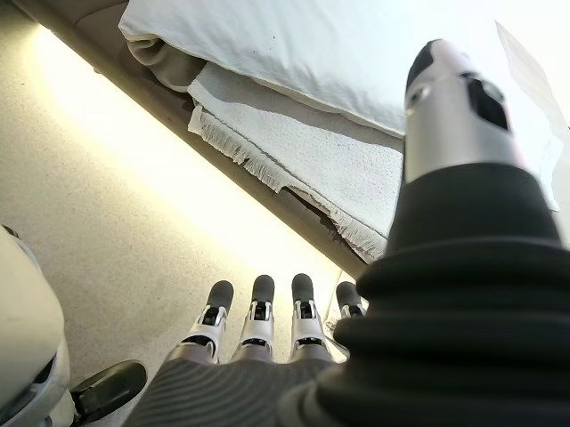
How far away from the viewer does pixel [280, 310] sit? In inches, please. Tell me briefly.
From the viewpoint of this photo, pixel [280, 310] is 24.3 inches away.
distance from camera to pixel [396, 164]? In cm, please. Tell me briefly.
The z-distance from the camera to pixel [396, 164] is 52.4 centimetres.
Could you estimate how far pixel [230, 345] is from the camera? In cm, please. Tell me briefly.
The distance between the lens and pixel [230, 345] is 54.7 centimetres.
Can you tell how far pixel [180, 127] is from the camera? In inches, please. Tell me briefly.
Pixel [180, 127] sits 22.6 inches from the camera.
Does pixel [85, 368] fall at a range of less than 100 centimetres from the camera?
yep
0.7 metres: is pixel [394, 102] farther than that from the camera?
nope
